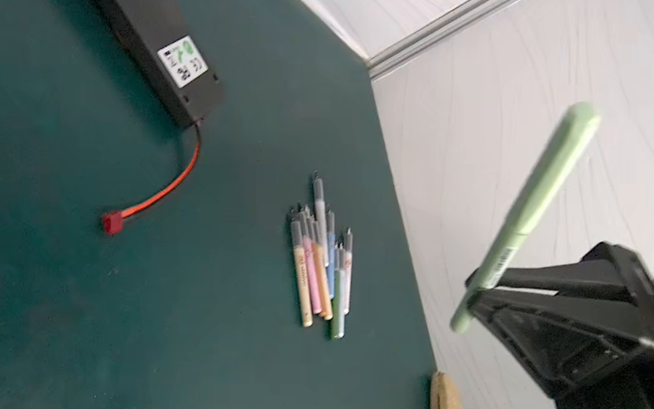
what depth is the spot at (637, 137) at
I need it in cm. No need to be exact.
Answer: 67 centimetres or so.
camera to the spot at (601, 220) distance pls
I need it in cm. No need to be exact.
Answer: Close to 68 centimetres.
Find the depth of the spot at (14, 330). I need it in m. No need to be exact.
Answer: Approximately 0.22 metres.
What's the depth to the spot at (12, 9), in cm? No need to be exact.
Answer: I'd say 28 centimetres.
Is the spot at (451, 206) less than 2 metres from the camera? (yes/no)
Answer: yes
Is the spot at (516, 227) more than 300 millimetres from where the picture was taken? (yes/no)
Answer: no
